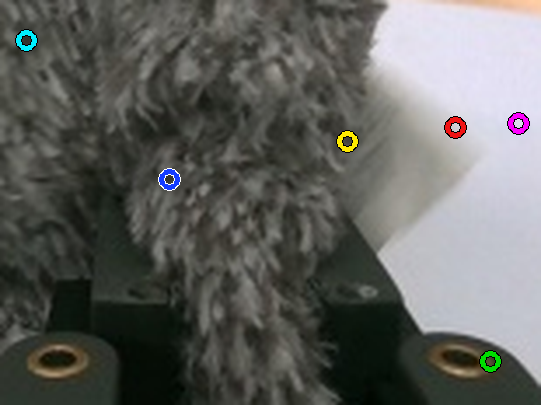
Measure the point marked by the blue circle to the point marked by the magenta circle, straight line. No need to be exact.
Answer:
10 in
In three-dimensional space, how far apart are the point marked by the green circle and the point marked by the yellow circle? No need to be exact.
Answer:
1 in
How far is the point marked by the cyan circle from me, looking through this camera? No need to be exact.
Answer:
4 in
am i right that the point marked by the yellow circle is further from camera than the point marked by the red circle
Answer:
No
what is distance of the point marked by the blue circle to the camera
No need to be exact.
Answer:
3 in
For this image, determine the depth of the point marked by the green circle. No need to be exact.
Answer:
3 in
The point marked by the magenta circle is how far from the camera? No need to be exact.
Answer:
12 in
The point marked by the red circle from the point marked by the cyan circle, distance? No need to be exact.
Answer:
10 in
